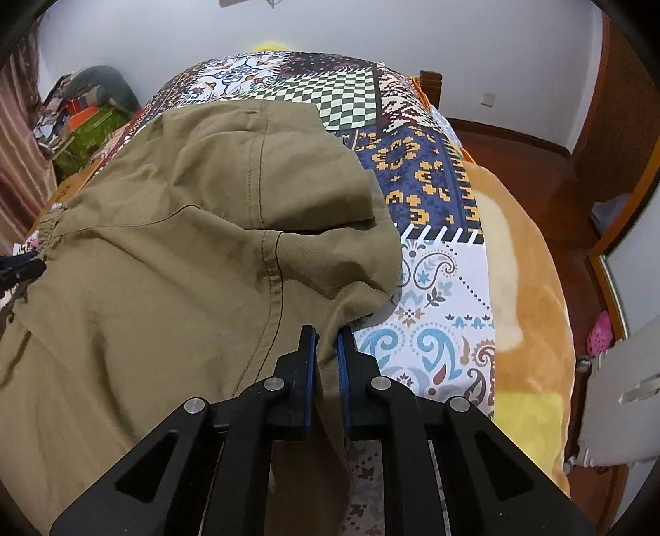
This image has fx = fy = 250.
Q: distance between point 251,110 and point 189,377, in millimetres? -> approx. 238 millimetres
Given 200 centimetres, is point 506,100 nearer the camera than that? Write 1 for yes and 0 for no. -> 1
